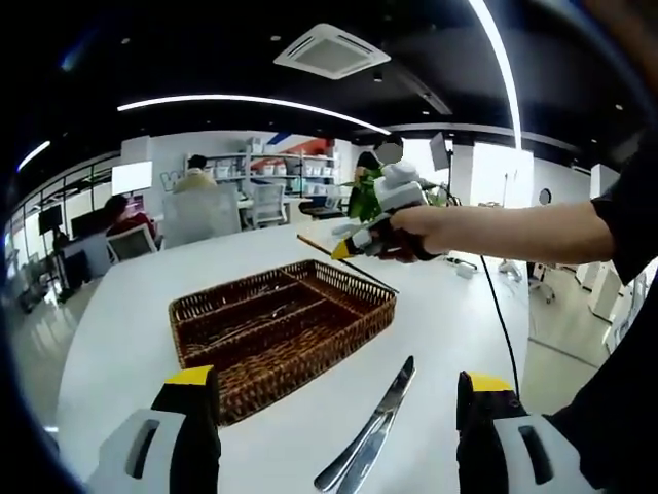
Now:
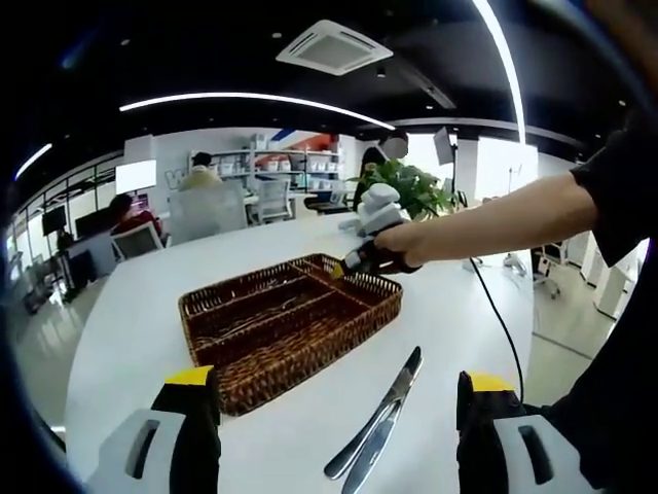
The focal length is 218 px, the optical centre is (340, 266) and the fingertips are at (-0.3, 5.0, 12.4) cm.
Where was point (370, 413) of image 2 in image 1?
[361, 426]
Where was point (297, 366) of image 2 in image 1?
[287, 377]
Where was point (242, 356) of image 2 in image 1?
[231, 364]
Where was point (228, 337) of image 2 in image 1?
[217, 345]
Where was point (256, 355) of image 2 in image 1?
[245, 364]
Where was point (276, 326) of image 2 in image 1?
[265, 335]
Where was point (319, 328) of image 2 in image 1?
[309, 337]
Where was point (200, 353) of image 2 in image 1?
[189, 361]
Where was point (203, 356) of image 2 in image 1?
[191, 364]
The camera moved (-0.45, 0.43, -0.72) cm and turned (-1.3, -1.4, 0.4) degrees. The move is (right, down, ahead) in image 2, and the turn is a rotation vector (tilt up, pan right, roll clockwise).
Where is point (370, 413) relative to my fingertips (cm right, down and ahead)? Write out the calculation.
Same point in image 1: (361, 426)
Lens distortion: too large to triangulate
Depth ≈ 20.1 cm
Right of the camera ≈ 3.4 cm
Down from the camera ≈ 16.4 cm
Offset = (right, down, depth) − fingertips = (3.4, 16.4, 20.1) − (-0.3, 5.0, 12.4) = (3.7, 11.4, 7.7) cm
Between the fingers? no
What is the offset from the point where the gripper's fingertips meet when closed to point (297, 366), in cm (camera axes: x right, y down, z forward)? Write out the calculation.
Same point in image 1: (287, 377)
Lens distortion: too large to triangulate
Depth ≈ 23.1 cm
Right of the camera ≈ -5.0 cm
Down from the camera ≈ 11.7 cm
Offset = (right, down, depth) − fingertips = (-5.0, 11.7, 23.1) − (-0.3, 5.0, 12.4) = (-4.7, 6.7, 10.7) cm
Between the fingers? no
